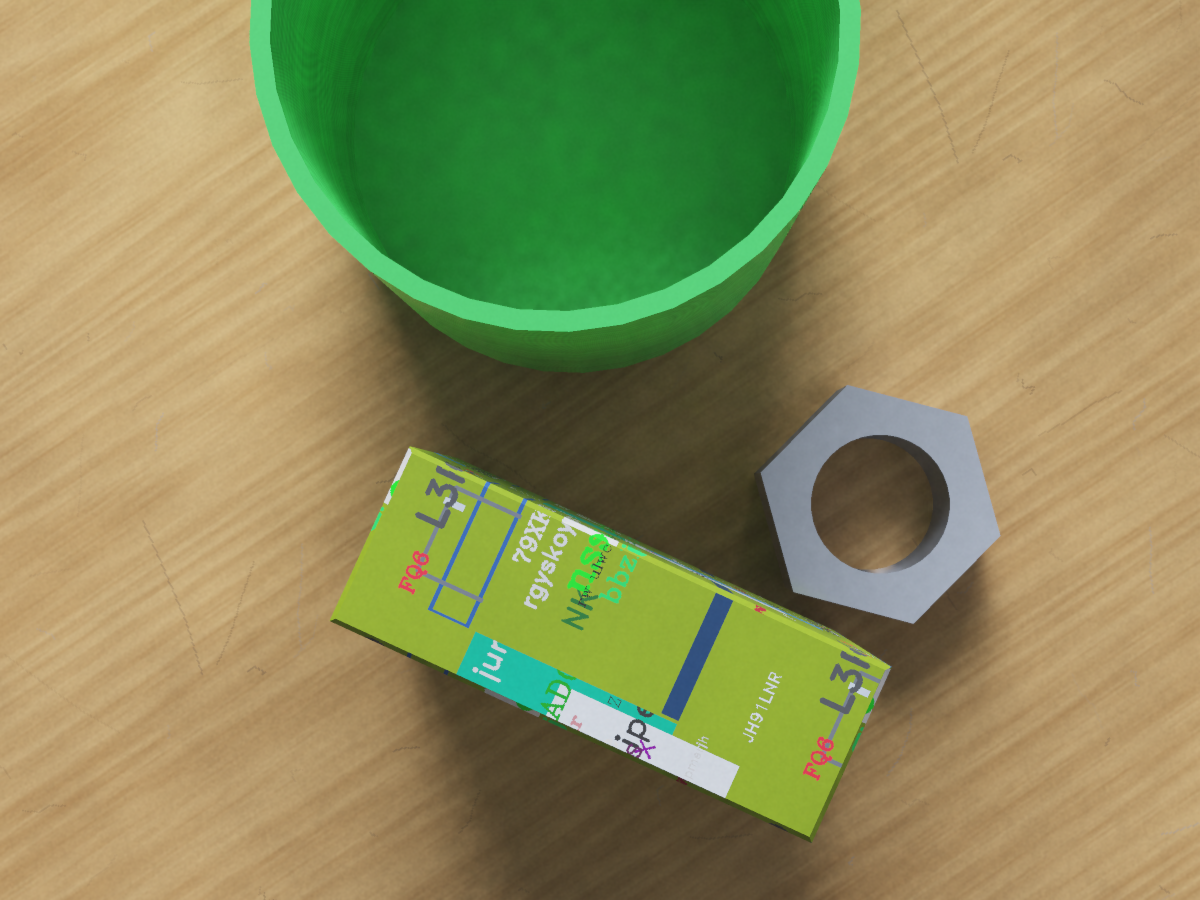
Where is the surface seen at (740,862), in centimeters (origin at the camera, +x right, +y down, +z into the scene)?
(2.7, 7.8, 38.1)

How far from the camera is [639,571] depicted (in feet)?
0.976

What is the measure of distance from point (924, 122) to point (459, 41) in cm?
9.0

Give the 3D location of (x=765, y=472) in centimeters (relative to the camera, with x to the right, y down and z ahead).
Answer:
(3.0, 0.4, 36.3)

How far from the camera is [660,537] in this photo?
38.3 cm

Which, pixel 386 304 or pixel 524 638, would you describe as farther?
pixel 386 304

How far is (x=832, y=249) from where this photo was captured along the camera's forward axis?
38.4 cm

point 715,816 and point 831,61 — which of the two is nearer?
point 831,61

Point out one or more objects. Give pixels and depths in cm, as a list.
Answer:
- box (612, 640): 29.7 cm

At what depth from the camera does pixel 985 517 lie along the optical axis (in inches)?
14.24

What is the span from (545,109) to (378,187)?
0.114 ft

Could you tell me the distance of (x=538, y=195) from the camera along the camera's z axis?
38.1 cm

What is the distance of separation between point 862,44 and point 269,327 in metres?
0.125

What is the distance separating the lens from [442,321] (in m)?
0.324

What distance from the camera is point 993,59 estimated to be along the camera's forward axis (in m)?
0.384

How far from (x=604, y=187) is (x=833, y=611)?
0.299ft

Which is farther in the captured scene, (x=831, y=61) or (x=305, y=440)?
(x=305, y=440)

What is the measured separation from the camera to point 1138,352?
382 millimetres
